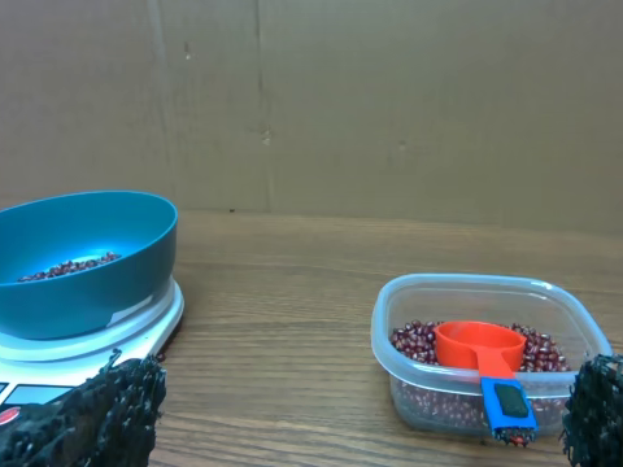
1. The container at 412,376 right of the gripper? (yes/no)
yes
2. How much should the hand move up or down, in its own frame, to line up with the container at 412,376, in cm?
11.5 cm down
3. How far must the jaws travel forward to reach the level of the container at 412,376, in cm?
roughly 12.4 cm
